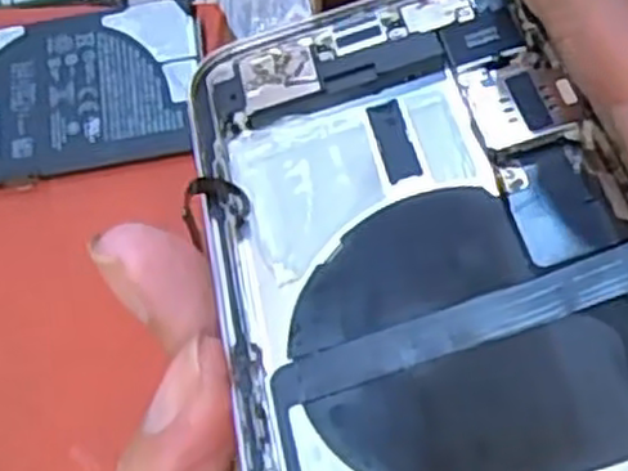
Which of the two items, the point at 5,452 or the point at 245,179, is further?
the point at 5,452

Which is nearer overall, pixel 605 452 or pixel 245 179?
pixel 605 452

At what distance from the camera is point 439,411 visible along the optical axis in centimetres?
14.1

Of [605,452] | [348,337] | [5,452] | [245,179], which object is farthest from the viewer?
[5,452]

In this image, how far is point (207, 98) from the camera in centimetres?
18.3

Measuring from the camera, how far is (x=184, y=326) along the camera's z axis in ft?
0.489

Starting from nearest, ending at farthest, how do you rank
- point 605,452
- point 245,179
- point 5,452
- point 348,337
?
point 605,452 → point 348,337 → point 245,179 → point 5,452

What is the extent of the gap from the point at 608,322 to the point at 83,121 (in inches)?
5.83

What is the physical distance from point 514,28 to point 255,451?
0.295ft

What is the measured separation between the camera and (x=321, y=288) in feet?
0.515

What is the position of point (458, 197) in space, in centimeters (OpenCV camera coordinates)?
(2.5, -0.7, 16.1)

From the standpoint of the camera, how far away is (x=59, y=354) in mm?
231

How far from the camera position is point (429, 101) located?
0.174m

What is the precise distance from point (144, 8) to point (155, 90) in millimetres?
24

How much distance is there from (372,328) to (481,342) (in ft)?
0.058

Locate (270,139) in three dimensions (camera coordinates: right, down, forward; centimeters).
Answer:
(-0.8, -1.8, 17.8)

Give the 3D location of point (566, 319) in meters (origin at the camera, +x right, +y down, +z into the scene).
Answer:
(0.039, 0.013, 0.143)

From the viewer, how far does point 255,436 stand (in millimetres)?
142

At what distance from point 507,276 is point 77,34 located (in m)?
0.146

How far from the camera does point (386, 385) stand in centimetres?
14.5

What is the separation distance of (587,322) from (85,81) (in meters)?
0.151

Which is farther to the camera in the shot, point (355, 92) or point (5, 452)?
point (5, 452)

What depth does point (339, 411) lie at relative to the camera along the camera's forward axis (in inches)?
5.70
